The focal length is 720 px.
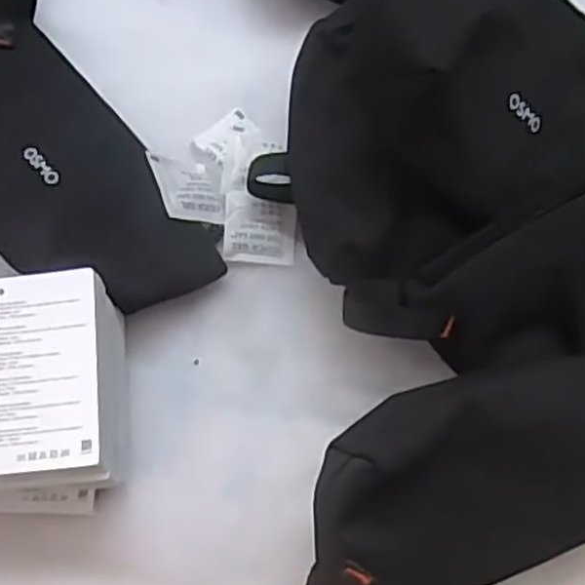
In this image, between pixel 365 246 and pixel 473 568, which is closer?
pixel 473 568

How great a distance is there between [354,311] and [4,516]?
0.204m

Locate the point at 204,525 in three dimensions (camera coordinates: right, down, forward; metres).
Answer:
(-0.045, 0.120, 0.365)

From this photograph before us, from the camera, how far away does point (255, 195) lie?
40.0cm

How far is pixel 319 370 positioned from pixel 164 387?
0.083 m

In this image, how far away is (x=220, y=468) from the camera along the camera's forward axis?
0.373m

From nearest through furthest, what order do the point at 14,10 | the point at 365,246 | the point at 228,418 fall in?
the point at 365,246 → the point at 228,418 → the point at 14,10

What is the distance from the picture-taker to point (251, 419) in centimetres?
37.9

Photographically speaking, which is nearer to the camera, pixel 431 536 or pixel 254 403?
pixel 431 536

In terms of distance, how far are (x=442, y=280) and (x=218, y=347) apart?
12.8cm

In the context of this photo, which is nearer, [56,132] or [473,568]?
[473,568]

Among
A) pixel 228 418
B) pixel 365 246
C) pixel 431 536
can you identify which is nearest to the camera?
pixel 431 536

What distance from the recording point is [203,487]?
370 mm

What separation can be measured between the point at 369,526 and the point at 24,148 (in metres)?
0.260

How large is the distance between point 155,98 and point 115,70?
0.029 metres

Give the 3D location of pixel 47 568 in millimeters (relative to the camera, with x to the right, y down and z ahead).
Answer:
(-123, 138, 356)

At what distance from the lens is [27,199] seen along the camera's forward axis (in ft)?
1.242

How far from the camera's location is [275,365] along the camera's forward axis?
1.276 ft

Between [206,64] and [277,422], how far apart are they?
0.221 metres

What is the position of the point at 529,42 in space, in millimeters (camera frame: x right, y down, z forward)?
(111, -117, 345)

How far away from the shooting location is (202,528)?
0.365m

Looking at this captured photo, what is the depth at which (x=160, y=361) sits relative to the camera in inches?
15.13

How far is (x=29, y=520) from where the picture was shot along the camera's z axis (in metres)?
0.360
